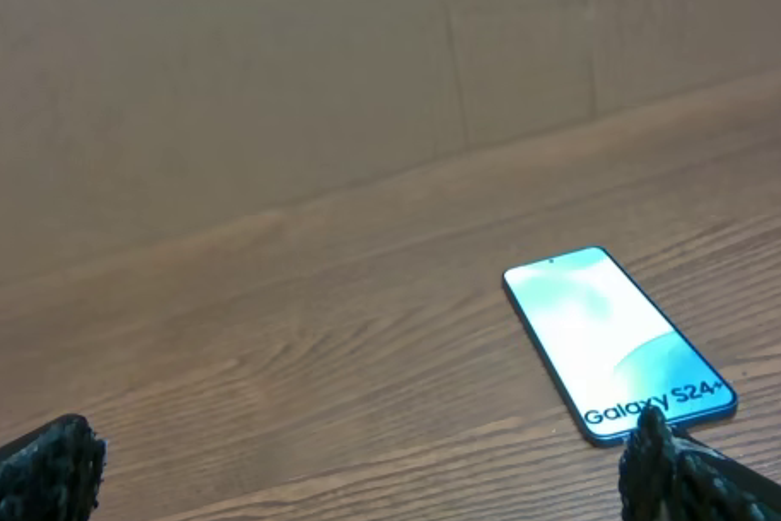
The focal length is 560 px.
### Q: lateral offset of the phone @ 628,366 from the end effector's fingertips. Answer in millimetres. Return JSON. Positive means left.
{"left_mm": -141}

### Going 300 mm along the direction the fingers point: short of the phone @ 628,366 still? Return JSON.
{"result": false}

